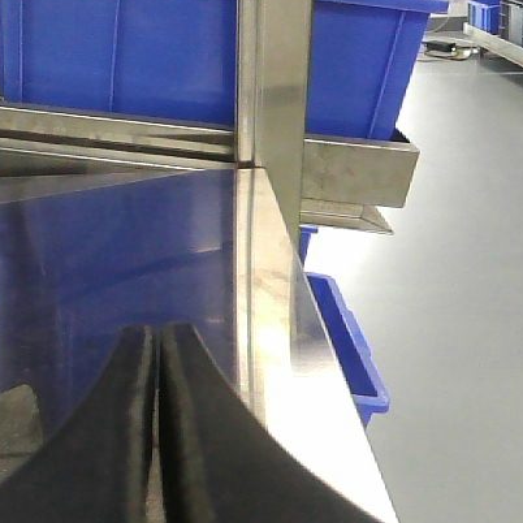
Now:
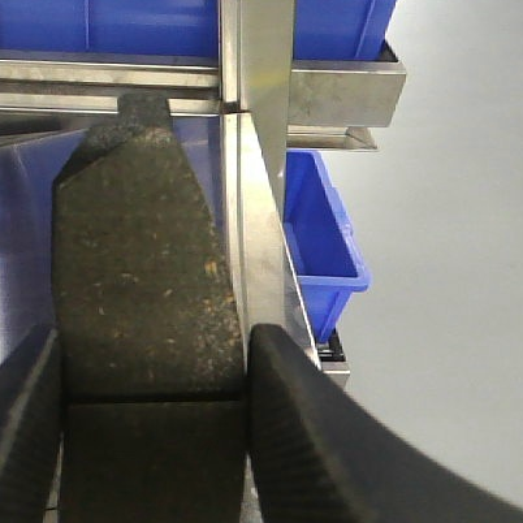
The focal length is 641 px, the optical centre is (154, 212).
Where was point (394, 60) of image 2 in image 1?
[406, 141]
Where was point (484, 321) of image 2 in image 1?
[520, 487]
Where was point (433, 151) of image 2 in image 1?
[453, 310]
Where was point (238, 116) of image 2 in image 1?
[252, 170]
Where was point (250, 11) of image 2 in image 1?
[266, 63]
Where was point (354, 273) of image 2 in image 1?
[374, 393]
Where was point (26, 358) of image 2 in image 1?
on the gripper
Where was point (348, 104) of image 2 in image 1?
[361, 180]
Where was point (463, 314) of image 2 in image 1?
[497, 477]
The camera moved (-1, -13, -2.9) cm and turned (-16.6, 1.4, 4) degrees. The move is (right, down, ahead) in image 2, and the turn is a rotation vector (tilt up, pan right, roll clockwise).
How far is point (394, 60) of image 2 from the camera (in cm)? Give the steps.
Match in image 1: (406, 141)
Lens distortion: small
Corrected for the turn = (406, 141) rotated by (16.6, -1.4, -4) degrees = (395, -76)
Disparity in y = -76 − 60 = -136 px
Pixels from centre = -76 − 212 = -288 px
Depth = (focal length × move down − pixels from centre × move ahead) ÷ disparity = (641 × (-13) − (-288) × (-2.9)) ÷ (-136) = (-8333 − 835.2) ÷ (-136) = -9168.2 ÷ (-136) = 67.4 cm
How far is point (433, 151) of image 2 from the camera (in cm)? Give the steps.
Match in image 1: (453, 310)
Lens distortion: small
Corrected for the turn = (453, 310) rotated by (16.6, -1.4, -4) degrees = (434, 103)
Disparity in y = 103 − 151 = -48 px
Pixels from centre = 103 − 212 = -109 px
Depth = (focal length × move down − pixels from centre × move ahead) ÷ disparity = (641 × (-13) − (-109) × (-2.9)) ÷ (-48) = (-8333 − 316.1) ÷ (-48) = -8649.1 ÷ (-48) = 180.2 cm
